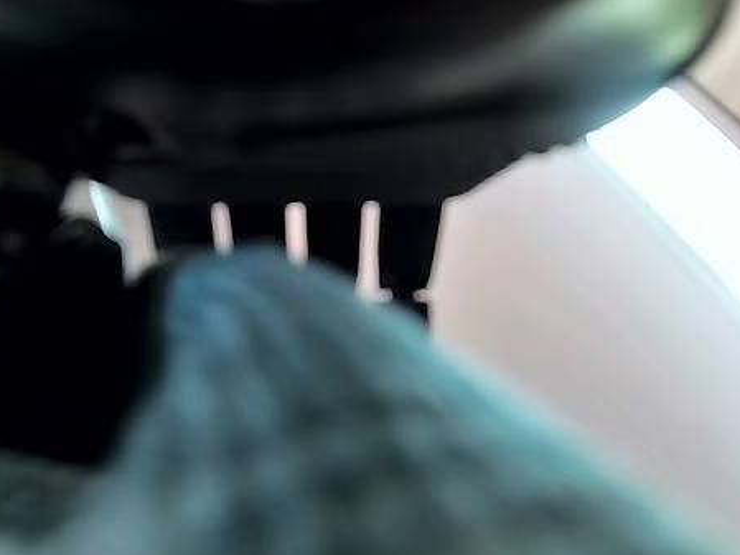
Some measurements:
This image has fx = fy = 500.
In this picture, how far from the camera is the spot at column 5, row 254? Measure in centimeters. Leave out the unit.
6.4
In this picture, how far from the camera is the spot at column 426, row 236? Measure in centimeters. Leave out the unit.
11.8
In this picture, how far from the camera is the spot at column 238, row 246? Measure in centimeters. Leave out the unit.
10.8
